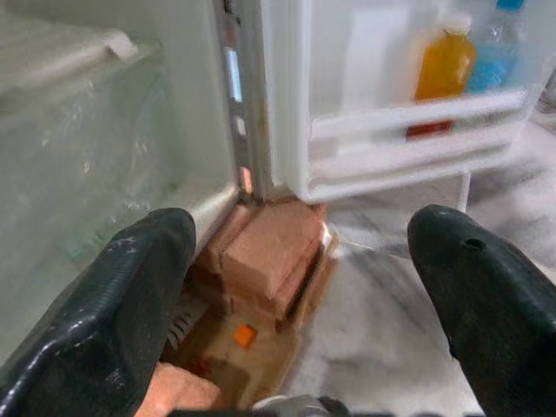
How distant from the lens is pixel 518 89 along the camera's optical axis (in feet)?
1.439

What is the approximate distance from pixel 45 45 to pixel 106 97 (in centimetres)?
7.4

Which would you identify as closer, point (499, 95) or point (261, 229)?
point (499, 95)

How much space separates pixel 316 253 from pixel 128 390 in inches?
24.50

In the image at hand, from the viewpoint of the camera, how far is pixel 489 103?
441 mm

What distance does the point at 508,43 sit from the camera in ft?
1.422

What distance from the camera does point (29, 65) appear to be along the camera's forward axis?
31.2cm

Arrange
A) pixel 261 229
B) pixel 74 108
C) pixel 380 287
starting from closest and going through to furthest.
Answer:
pixel 74 108 < pixel 261 229 < pixel 380 287

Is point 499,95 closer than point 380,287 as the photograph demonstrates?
Yes

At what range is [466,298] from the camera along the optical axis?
7.3 centimetres

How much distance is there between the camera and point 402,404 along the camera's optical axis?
57.4 cm

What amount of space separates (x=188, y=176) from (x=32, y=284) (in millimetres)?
252

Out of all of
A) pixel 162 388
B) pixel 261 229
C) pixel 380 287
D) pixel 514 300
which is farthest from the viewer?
pixel 380 287

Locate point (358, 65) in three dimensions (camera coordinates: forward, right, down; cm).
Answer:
(45.2, 9.9, -18.1)

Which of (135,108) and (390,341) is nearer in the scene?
(135,108)

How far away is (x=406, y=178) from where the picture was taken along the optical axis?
18.76 inches

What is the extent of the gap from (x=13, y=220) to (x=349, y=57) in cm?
40.8

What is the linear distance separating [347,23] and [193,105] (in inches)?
8.55

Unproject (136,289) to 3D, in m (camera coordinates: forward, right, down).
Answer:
(0.064, -0.026, 0.015)

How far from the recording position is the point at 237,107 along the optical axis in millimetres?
460

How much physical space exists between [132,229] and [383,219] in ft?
2.666

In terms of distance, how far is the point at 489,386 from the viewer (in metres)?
0.068

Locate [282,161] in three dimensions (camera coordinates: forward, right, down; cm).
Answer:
(48.4, 0.3, -6.3)
